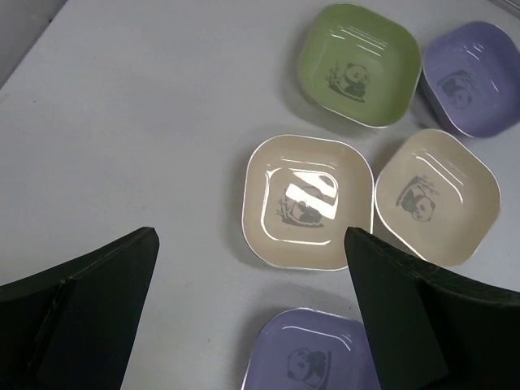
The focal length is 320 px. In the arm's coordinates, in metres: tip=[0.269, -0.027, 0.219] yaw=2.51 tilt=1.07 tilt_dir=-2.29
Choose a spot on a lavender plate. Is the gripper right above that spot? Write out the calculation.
Lavender plate: at (470, 83)
Spot straight below the gripper: (229, 247)
Offset right in the image ~ 0.323 m
Offset up in the image ~ 0.216 m
Image right, in the arm's axes = (cos(yaw), sin(yaw)) = (cos(2.51), sin(2.51)) = (-0.807, 0.590)
Image up, in the arm's axes = (-sin(yaw), cos(yaw)) = (-0.590, -0.807)
Move = offset right * image right + offset up * image up = 0.323 * (-0.807, 0.590) + 0.216 * (-0.590, -0.807) = (-0.388, 0.016) m
Target = tip + move = (0.269, -0.027) + (-0.388, 0.016) = (-0.119, -0.011) m
Distance to move = sqrt((-0.388)**2 + 0.016**2) = 0.388 m
Lined up (within 0.02 m)? 0.388 >= 0.02, so no
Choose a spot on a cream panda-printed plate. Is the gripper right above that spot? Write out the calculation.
Cream panda-printed plate: at (309, 186)
Spot straight below the gripper: (229, 247)
Offset right in the image ~ 0.094 m
Offset up in the image ~ 0.070 m
Image right, in the arm's axes = (cos(yaw), sin(yaw)) = (cos(2.51), sin(2.51)) = (-0.807, 0.590)
Image up, in the arm's axes = (-sin(yaw), cos(yaw)) = (-0.590, -0.807)
Move = offset right * image right + offset up * image up = 0.094 * (-0.807, 0.590) + 0.070 * (-0.590, -0.807) = (-0.117, -0.001) m
Target = tip + move = (0.269, -0.027) + (-0.117, -0.001) = (0.152, -0.028) m
Distance to move = sqrt((-0.117)**2 + (-0.001)**2) = 0.117 m
Lined up (within 0.02 m)? 0.117 >= 0.02, so no
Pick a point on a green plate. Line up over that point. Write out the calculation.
Green plate: at (360, 65)
Spot straight below the gripper: (229, 247)
Offset right in the image ~ 0.166 m
Offset up in the image ~ 0.229 m
Image right, in the arm's axes = (cos(yaw), sin(yaw)) = (cos(2.51), sin(2.51)) = (-0.807, 0.590)
Image up, in the arm's axes = (-sin(yaw), cos(yaw)) = (-0.590, -0.807)
Move = offset right * image right + offset up * image up = 0.166 * (-0.807, 0.590) + 0.229 * (-0.590, -0.807) = (-0.269, -0.087) m
Target = tip + move = (0.269, -0.027) + (-0.269, -0.087) = (0.000, -0.114) m
Distance to move = sqrt((-0.269)**2 + (-0.087)**2) = 0.283 m
Lined up to begin with (within 0.02 m)? 0.283 >= 0.02, so no
